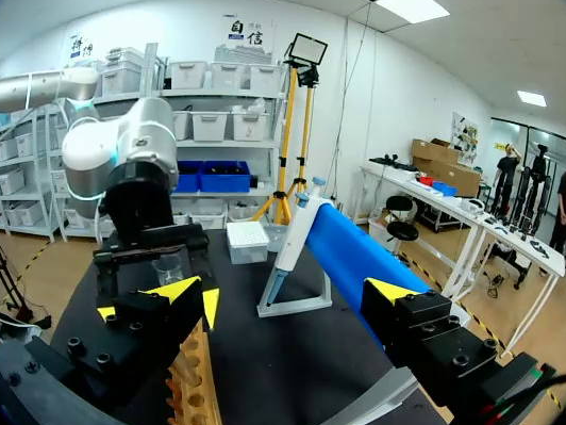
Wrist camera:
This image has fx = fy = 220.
Along the viewing direction, how far away is the pipette @ (294, 238) (meters)? Format: JSON Answer: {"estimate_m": 0.32}
Along the viewing direction, how far away is the point at (300, 145) (meters)? Format: JSON Answer: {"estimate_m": 2.37}
Along the viewing direction, how far away is the point at (322, 110) (meters)? Format: JSON Answer: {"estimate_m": 2.32}
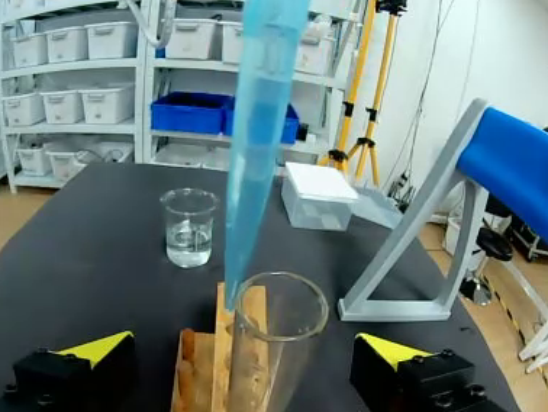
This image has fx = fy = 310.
Along the viewing direction, how far away is the point at (439, 148) (meters)? Format: JSON Answer: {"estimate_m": 2.45}
Along the viewing direction, how far away is the point at (448, 215) (meters)? Format: JSON Answer: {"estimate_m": 2.52}
Along the viewing direction, how far away is the point at (44, 135) (meters)? Format: JSON Answer: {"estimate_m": 1.89}
